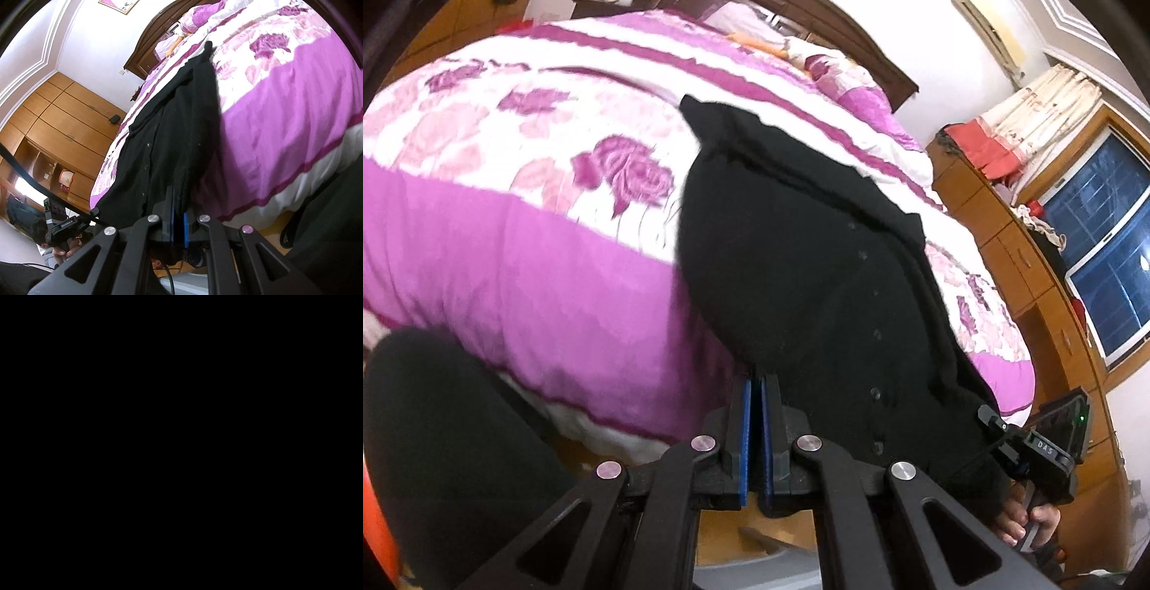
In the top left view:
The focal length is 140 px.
Compute the depth of the bedspread at 283,113 in camera coordinates. Use m. Roughly is fine. Leave out the unit.

0.1

Ranking pixel 96,119 and the cardigan at 177,140 by distance from the camera, which comes out farther?

pixel 96,119

Which sits closer to the camera, pixel 77,158 or pixel 220,270, in this frame?

pixel 220,270

Depth reading at pixel 150,50? Use m. Roughly is fine. Leave out the unit.

1.6

What's the distance to pixel 110,87 from the camera position? Use m. Roughly is fine. Leave out the unit.

2.3

Which is at less depth: pixel 172,75 or pixel 105,106?

pixel 172,75

Measure the cardigan at 177,140 to pixel 110,87, straight line. Use m. Roughly is fine. Leave out the unit.

2.8

